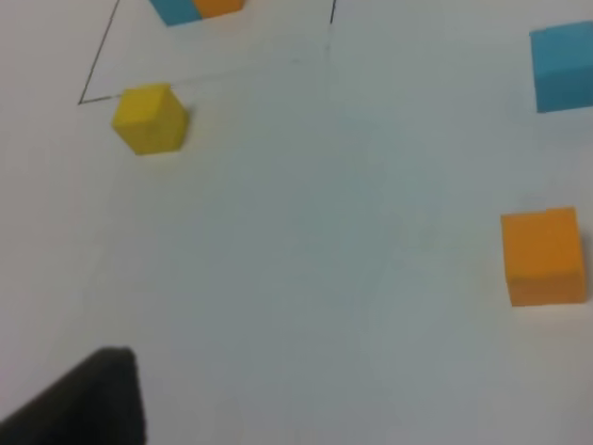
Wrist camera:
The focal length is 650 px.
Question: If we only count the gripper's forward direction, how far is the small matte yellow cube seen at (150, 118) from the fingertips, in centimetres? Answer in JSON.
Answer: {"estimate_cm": 39.1}

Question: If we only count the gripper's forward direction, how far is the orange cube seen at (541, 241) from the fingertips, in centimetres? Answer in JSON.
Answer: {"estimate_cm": 21.3}

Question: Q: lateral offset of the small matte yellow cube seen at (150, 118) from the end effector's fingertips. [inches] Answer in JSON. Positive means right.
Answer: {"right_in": -5.4}

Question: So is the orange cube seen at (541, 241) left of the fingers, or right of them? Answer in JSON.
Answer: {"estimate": "right"}

